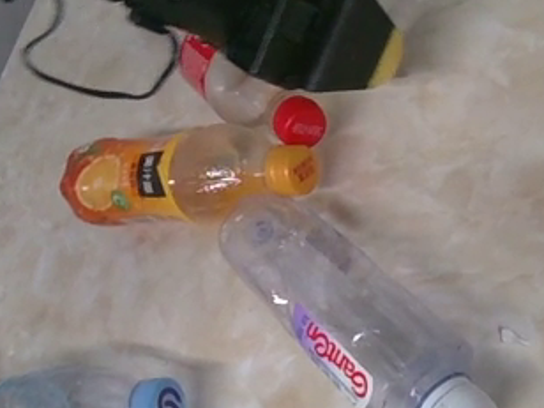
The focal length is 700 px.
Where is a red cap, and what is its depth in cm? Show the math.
Pixel: (299, 119)
Edges: (272, 120), (325, 120)
Size in pixels = 325 - 272 = 53 px
Actual size ≈ 3.1 cm
Depth = focal length * actual size / size in pixels = 700 * 3.1 / 53 = 40.9 cm
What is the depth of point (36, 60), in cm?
75.6
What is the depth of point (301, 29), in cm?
33.6
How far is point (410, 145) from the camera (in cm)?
40.2
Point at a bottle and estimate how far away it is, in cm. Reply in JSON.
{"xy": [378, 343], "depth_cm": 30.8}
